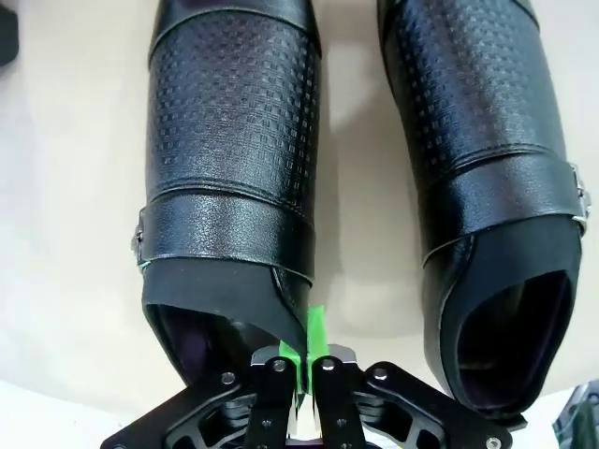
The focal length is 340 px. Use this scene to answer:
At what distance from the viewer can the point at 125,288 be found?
0.771 ft

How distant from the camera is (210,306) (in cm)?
10.4

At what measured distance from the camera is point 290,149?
0.12 meters

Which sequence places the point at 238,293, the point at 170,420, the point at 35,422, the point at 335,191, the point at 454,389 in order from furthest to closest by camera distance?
1. the point at 35,422
2. the point at 335,191
3. the point at 454,389
4. the point at 238,293
5. the point at 170,420

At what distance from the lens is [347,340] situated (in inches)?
9.27

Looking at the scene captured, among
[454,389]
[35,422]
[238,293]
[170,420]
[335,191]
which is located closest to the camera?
[170,420]

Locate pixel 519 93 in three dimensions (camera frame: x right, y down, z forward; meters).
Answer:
(0.078, -0.049, 0.095)

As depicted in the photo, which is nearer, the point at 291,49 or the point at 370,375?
the point at 370,375

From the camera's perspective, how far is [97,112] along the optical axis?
0.582ft

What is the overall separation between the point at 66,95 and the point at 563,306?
0.991 ft

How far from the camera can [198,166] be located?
0.358 ft

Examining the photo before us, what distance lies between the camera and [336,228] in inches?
7.80

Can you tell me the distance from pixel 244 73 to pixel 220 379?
0.355 feet

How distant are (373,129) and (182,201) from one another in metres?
0.11

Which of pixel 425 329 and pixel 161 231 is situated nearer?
pixel 161 231

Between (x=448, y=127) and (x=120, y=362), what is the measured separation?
0.33m

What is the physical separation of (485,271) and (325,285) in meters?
0.13

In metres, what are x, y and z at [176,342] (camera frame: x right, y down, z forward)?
(-0.053, 0.048, 0.134)

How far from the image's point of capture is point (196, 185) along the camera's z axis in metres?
0.11

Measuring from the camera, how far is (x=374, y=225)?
0.20 m

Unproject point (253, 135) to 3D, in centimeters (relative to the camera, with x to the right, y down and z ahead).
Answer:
(-1.6, -3.3, 11.2)

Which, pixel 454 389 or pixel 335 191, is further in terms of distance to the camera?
pixel 335 191

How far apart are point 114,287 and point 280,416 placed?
20.8 centimetres
